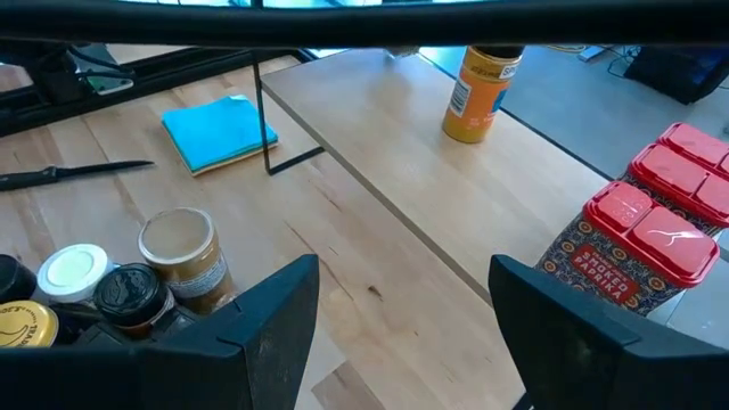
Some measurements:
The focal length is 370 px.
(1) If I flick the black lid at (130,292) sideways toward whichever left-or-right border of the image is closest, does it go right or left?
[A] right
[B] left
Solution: B
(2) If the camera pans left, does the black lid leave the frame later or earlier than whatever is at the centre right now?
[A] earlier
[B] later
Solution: B
